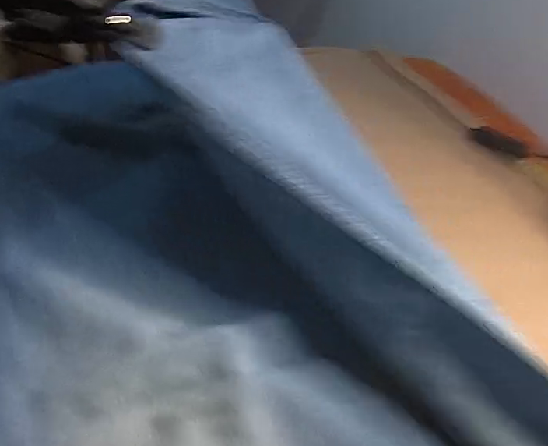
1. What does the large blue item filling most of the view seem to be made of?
It seems to be made of denim.
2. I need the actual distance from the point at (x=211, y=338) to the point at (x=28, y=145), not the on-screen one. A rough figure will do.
26 centimetres.
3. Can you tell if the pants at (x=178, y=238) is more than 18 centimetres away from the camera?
Yes.
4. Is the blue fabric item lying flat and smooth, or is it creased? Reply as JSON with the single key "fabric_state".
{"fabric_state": "creased"}
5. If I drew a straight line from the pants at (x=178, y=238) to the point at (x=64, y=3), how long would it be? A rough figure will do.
17 centimetres.
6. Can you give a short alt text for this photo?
A blurry close-up of a blue garment draped over a tan surface, with a dark gripper at the upper left.
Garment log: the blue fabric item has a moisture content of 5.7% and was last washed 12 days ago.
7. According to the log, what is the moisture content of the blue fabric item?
5.7%
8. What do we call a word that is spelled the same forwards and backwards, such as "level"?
It is called a palindrome.
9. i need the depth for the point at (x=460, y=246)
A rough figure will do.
35 centimetres.
